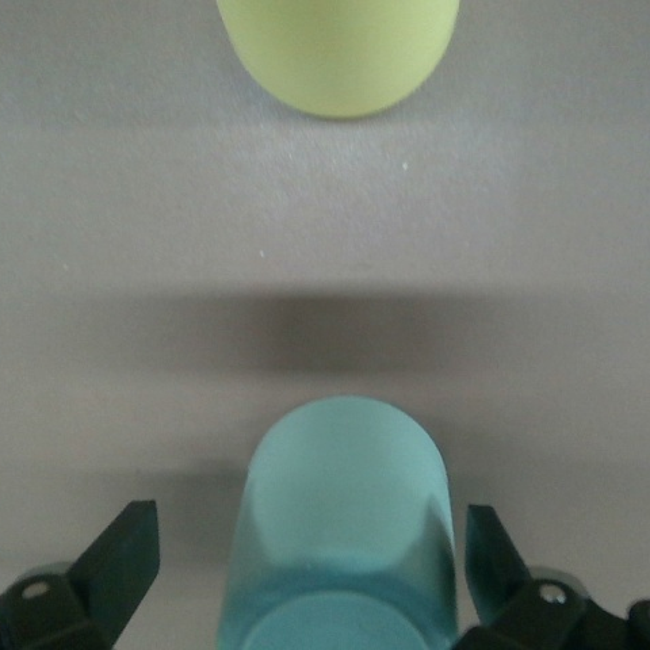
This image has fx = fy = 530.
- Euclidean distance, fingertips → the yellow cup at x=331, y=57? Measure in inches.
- The yellow cup at x=331, y=57 is 5.2 inches away.
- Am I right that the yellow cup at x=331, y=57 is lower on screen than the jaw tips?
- No.
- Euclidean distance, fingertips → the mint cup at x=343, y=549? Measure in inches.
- The mint cup at x=343, y=549 is 2.0 inches away.
